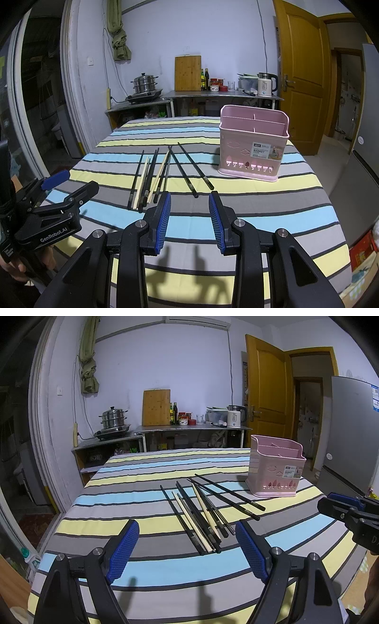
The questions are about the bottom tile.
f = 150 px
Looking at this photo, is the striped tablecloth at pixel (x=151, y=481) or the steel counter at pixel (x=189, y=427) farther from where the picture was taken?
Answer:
Looks like the steel counter.
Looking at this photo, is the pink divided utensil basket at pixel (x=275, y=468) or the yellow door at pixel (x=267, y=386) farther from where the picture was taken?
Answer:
Looks like the yellow door.
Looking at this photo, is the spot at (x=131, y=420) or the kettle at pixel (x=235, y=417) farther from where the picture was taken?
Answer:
Looks like the spot at (x=131, y=420).
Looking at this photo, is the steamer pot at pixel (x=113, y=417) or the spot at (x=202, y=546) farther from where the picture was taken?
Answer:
Looks like the steamer pot at pixel (x=113, y=417).
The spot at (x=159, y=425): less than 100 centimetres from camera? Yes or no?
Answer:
No.
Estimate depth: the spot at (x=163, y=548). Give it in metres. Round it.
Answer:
0.22 metres from the camera.
